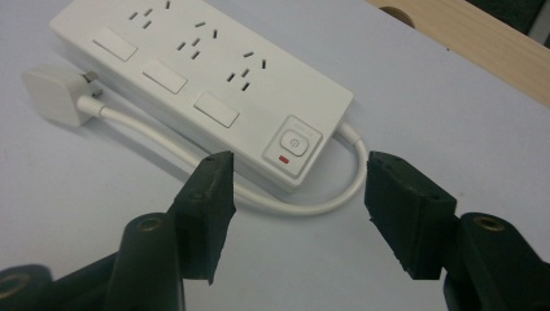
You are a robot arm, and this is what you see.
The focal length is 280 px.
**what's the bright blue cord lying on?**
the cord's white, and it's on a pale tabletop

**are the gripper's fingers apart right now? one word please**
yes

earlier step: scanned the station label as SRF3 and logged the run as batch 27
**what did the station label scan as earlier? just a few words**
it scanned as SRF3

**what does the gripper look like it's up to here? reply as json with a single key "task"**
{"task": "reaching toward the power strip or its cord with an open gripper"}

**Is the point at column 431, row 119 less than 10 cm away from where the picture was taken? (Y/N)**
N

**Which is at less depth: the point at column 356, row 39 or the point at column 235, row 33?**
The point at column 235, row 33

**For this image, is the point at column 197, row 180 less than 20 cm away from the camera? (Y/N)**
Y

